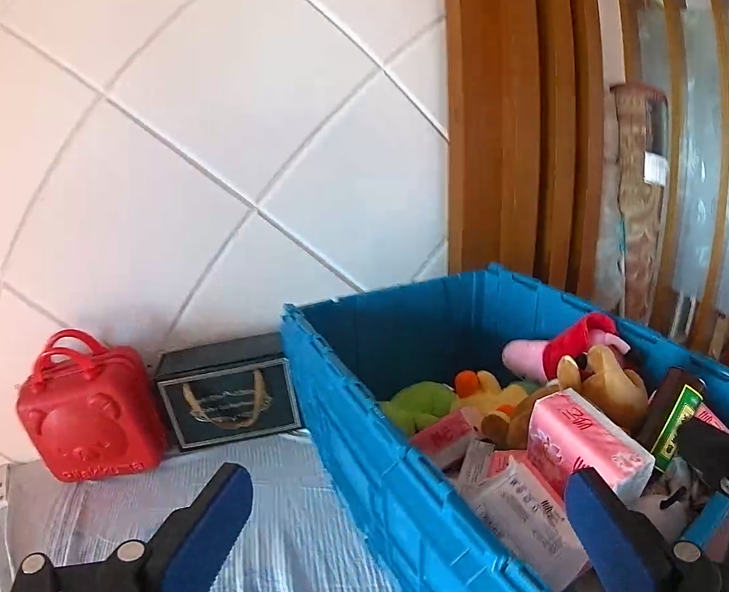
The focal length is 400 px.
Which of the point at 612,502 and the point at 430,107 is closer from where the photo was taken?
the point at 612,502

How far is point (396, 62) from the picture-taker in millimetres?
787

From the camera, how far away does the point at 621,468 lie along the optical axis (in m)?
0.223

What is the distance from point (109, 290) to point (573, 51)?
1.207m

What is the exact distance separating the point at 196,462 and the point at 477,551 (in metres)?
0.651

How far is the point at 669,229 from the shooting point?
109.9 cm

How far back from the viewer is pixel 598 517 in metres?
0.079

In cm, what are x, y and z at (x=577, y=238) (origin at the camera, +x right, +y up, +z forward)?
(58.2, 17.7, 97.7)

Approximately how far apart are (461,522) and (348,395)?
0.569ft

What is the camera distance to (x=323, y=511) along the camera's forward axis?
55.0cm

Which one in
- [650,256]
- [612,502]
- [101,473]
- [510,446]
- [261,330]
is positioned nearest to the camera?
[612,502]

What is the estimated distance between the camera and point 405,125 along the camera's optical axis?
2.765 feet

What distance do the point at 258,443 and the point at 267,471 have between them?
8.6 centimetres

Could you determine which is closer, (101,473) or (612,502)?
(612,502)

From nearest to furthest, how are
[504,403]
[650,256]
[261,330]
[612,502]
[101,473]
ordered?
1. [612,502]
2. [504,403]
3. [101,473]
4. [261,330]
5. [650,256]

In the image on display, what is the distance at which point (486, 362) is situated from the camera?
2.389 feet

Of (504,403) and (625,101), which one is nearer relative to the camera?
(504,403)

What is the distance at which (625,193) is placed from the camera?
1.009 meters

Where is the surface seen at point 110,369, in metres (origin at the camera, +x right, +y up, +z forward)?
(-0.444, -0.108, 0.572)

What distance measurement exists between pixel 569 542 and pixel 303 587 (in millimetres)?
388

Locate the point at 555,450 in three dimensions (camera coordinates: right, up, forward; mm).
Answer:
(161, -127, 286)

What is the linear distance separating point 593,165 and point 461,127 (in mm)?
422

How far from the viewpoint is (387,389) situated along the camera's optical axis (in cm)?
67.9
